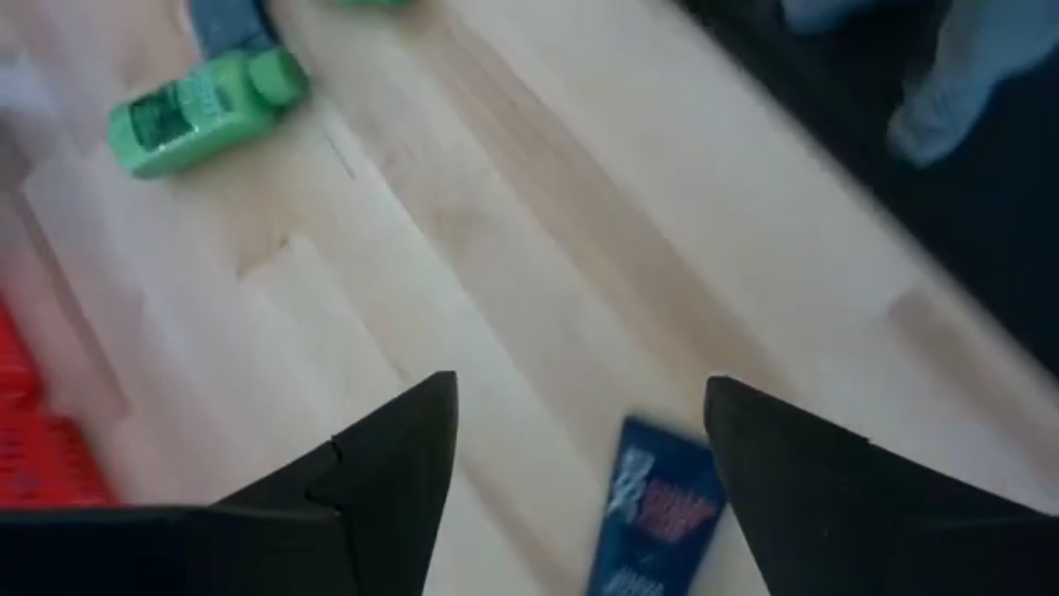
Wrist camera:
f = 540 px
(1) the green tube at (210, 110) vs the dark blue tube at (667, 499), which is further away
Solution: the green tube
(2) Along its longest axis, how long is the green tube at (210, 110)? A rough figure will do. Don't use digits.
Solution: ten centimetres
